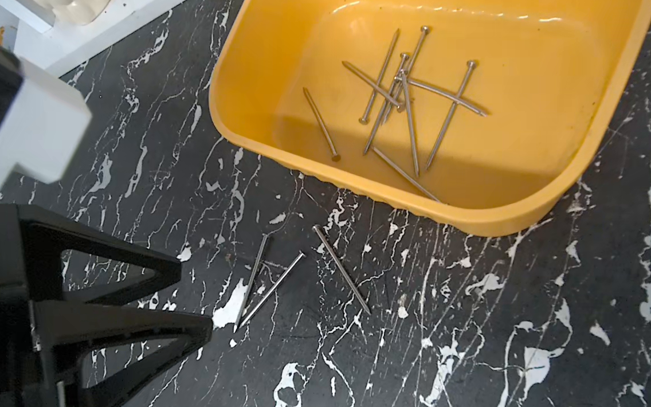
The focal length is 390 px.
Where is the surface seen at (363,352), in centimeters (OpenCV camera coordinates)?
(2.5, 9.2, 24.2)

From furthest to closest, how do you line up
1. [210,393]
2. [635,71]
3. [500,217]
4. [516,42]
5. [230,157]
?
[230,157] > [210,393] > [516,42] > [635,71] > [500,217]

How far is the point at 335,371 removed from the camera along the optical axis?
247 mm

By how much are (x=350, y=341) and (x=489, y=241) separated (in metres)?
0.108

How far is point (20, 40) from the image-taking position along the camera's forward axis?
0.605 m

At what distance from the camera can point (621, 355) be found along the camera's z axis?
177 millimetres

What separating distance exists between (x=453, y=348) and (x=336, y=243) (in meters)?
0.107

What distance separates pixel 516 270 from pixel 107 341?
21.5cm

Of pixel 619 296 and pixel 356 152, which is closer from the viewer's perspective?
pixel 619 296

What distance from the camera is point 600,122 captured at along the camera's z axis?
0.160 metres

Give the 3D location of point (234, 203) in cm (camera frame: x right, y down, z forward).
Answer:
(-7.7, 0.2, 34.1)

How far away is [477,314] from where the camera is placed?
217 millimetres

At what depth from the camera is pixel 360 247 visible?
10.59 inches

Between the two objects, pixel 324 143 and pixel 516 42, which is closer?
pixel 516 42

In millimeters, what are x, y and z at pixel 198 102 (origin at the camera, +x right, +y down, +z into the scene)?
(-122, -89, 407)

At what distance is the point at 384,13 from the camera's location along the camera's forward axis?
0.321 m

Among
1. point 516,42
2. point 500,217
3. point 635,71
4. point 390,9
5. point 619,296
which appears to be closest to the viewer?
point 500,217

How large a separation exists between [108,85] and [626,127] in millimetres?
517

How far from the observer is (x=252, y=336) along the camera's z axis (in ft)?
0.944

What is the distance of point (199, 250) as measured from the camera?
34.2cm

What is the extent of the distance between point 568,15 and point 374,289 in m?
0.198

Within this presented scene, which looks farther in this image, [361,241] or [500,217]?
[361,241]

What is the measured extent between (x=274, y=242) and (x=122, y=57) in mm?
332
